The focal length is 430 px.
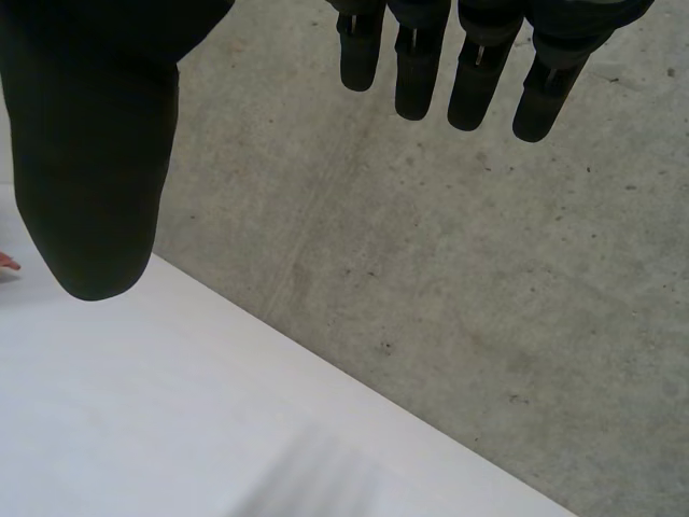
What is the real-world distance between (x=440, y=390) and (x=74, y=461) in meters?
0.50

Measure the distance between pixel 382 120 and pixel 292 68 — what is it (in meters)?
0.18

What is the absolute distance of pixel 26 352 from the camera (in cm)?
41.7

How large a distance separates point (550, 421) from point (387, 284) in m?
0.31

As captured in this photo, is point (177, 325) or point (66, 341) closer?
point (66, 341)

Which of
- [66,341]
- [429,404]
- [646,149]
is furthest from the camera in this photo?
[429,404]

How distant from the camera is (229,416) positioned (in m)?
0.47

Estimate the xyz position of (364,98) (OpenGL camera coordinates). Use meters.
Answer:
(0.037, 0.248, -0.671)

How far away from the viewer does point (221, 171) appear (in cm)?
75.7

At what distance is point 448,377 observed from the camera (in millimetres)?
659

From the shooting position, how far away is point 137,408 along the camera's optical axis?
1.357 feet

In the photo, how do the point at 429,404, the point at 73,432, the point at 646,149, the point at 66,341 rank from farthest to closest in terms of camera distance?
the point at 429,404, the point at 646,149, the point at 66,341, the point at 73,432

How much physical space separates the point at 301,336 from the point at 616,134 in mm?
558

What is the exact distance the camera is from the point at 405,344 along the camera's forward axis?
676 mm

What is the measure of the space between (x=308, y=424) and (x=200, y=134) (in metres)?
0.54

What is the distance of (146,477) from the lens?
34.7cm

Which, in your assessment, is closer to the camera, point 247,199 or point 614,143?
point 614,143

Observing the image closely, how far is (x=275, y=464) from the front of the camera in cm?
42.7

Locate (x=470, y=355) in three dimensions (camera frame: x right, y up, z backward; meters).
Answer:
(0.199, -0.154, -0.646)

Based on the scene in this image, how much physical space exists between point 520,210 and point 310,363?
0.40 meters

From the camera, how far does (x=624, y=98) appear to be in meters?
0.56

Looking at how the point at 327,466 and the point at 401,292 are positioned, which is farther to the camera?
the point at 401,292

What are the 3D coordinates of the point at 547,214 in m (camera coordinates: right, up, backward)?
(0.294, 0.057, -0.602)
